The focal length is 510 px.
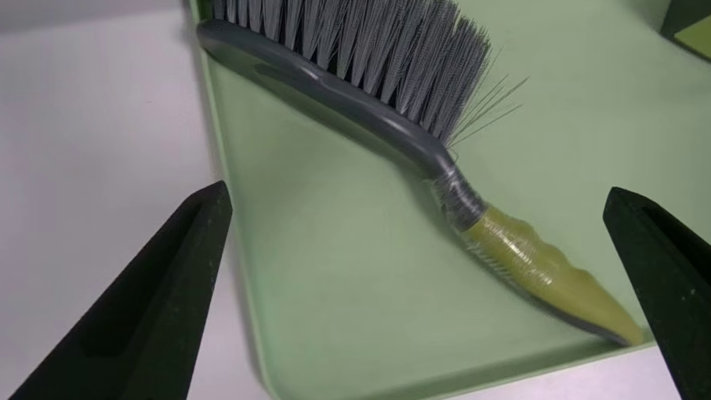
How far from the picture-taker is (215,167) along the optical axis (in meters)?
0.264

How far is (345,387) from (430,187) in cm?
11.2

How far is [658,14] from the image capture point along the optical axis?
0.949 feet

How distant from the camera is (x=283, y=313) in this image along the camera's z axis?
0.260m

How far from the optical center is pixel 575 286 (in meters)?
0.248

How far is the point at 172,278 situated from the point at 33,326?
0.688ft

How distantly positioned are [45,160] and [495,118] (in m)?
0.234

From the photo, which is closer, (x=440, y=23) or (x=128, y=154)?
(x=440, y=23)

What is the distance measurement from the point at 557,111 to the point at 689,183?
9.0cm

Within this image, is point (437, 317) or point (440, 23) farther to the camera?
point (437, 317)

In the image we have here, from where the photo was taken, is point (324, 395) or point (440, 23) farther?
point (324, 395)

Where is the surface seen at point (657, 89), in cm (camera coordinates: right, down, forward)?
(17.6, -6.5, 28.6)

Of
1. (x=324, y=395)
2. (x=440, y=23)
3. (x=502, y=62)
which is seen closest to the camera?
(x=440, y=23)

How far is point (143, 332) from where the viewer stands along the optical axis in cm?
7.9

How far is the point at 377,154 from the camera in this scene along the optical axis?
10.64 inches

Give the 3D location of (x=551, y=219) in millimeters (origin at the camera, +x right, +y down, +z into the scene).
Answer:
(109, 11, 275)

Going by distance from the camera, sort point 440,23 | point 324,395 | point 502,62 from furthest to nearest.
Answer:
point 502,62 > point 324,395 > point 440,23

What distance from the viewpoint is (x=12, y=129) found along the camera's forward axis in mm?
257

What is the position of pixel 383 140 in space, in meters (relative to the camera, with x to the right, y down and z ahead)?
(0.013, -0.028, 0.235)

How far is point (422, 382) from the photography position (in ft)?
0.864

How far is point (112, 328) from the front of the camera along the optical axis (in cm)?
8.1

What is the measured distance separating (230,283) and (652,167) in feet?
0.801

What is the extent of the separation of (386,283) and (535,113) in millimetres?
126
